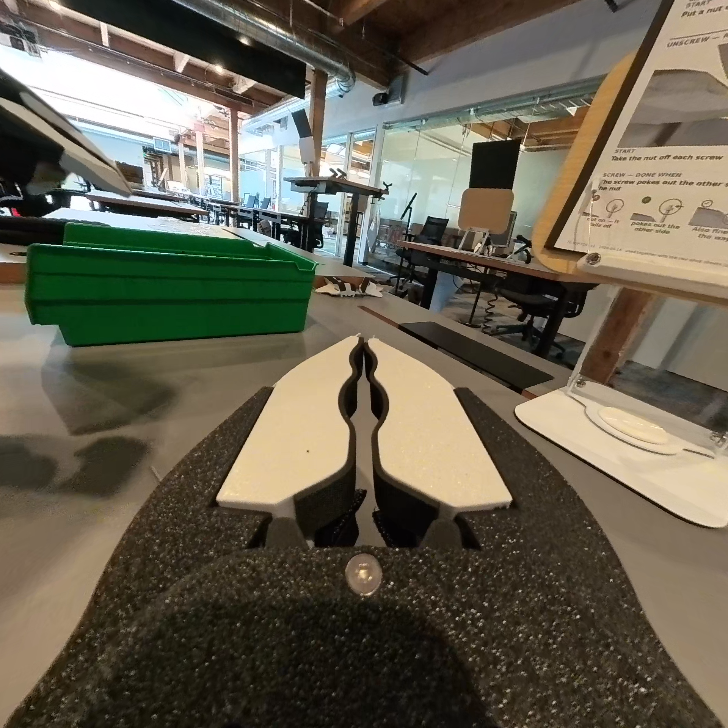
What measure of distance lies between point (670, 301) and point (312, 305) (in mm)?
3525

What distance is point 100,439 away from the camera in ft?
0.705

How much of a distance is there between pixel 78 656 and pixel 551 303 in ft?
9.512

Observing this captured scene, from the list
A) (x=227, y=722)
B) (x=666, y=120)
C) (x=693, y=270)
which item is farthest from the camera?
(x=666, y=120)

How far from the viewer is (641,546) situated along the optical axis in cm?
20.3

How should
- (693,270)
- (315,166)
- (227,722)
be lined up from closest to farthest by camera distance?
(227,722), (693,270), (315,166)

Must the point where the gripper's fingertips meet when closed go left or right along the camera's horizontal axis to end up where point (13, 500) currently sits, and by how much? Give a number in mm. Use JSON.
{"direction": "left", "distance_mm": 193}

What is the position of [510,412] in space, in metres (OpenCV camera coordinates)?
(0.163, 0.054, 0.340)

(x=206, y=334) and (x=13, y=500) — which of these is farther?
(x=206, y=334)

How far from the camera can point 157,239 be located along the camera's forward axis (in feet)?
1.550

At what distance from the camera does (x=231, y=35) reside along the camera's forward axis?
3954mm

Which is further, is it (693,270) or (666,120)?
(666,120)

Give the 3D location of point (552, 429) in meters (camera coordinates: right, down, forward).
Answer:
(0.193, 0.067, 0.313)

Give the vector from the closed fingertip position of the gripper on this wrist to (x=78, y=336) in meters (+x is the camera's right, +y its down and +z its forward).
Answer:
(-0.295, -0.018, 0.173)

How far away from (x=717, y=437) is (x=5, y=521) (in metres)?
0.561

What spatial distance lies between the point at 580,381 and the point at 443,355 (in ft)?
0.576

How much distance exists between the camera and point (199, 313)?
369 mm

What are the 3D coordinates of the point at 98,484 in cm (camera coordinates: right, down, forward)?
(-16.0, 7.2, 18.4)

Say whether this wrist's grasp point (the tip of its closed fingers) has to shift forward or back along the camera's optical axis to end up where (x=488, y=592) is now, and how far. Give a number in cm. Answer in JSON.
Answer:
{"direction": "back", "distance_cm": 9.6}

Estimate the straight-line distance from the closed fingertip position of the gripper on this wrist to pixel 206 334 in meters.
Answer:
0.318

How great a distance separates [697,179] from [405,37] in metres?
6.331

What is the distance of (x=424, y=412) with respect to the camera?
8.6cm

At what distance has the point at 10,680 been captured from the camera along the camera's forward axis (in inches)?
4.29

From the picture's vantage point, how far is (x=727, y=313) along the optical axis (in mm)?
2514

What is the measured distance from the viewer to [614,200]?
0.310m

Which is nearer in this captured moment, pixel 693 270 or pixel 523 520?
pixel 523 520

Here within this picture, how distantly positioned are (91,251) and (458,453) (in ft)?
1.210
